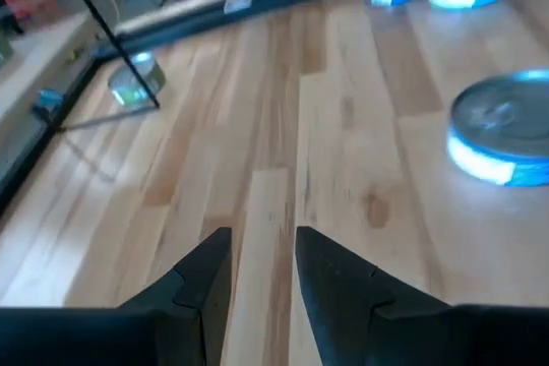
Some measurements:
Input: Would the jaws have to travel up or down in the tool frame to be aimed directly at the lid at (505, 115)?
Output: up
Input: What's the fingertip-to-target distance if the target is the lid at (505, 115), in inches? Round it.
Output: ~9in
